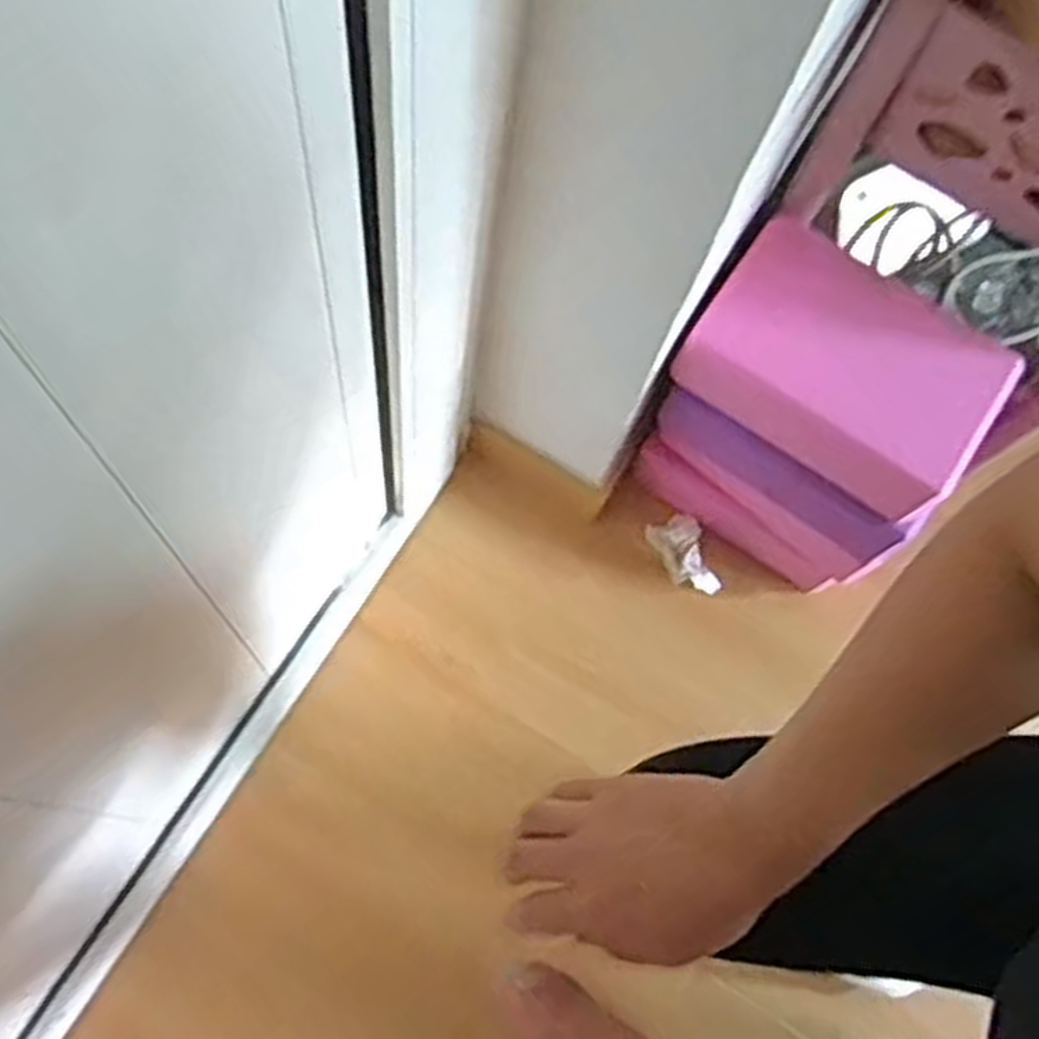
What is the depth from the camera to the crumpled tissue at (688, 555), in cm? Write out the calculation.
Edge pixels: (673, 514), (713, 596)
Real size across the line of sight: about 9.0 cm
Size in the image = sqrt((713 - 673)^2 + (596 - 514)^2) = 91 px
Focal length: about 1070 px
Distance from the camera = focal length * real size / size in the image = 1070 * 9.0 / 91 = 105.8 cm
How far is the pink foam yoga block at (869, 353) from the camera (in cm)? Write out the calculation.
Edge pixels: (718, 291), (978, 452)
Real size across the line of sight: about 24.4 cm
Size in the image = sqrt((978 - 718)^2 + (452 - 291)^2) = 306 px
Distance from the camera = focal length * real size / size in the image = 1070 * 24.4 / 306 = 85.3 cm
